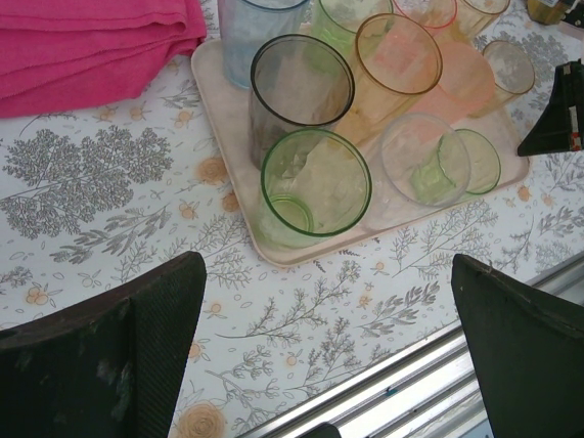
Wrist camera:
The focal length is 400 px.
Is the metal rail near <408, 394> less than 600 mm from the gripper's fingertips? Yes or no? yes
